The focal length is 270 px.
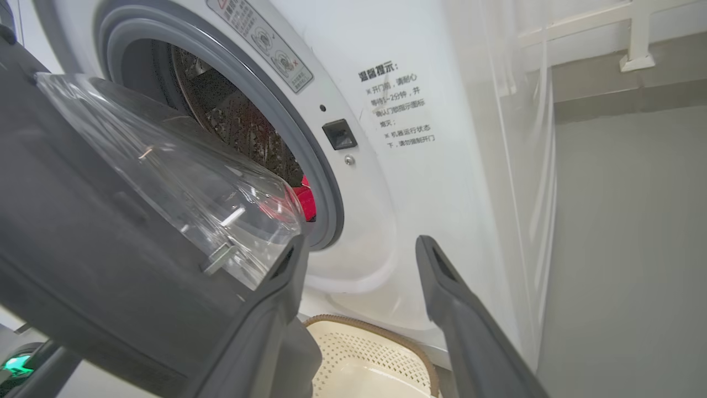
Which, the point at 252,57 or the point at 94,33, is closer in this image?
the point at 252,57

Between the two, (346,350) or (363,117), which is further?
(346,350)

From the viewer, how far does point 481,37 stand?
13.2cm

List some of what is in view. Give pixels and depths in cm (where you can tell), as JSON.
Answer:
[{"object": "washing machine", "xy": [420, 183], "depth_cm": 16.9}, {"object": "perforated drum", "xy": [232, 122]}, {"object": "grey rubber ring", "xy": [318, 165]}]

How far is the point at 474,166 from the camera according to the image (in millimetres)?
143

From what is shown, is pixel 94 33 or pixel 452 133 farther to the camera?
pixel 94 33

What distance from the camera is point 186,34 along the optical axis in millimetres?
199

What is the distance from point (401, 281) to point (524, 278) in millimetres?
113

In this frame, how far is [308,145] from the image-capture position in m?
0.223

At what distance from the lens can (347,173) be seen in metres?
0.226

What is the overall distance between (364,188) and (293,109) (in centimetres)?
8.5

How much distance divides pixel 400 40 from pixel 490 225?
119mm

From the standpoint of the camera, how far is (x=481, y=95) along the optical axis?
0.450 ft

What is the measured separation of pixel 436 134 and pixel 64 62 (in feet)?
1.480

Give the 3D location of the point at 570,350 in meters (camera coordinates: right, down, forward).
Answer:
(0.330, 0.230, 0.385)

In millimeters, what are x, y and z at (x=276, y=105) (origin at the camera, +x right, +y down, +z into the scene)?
(-57, -71, 208)

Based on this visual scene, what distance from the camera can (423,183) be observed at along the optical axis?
16.8 centimetres

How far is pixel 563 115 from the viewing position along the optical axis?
0.739 m
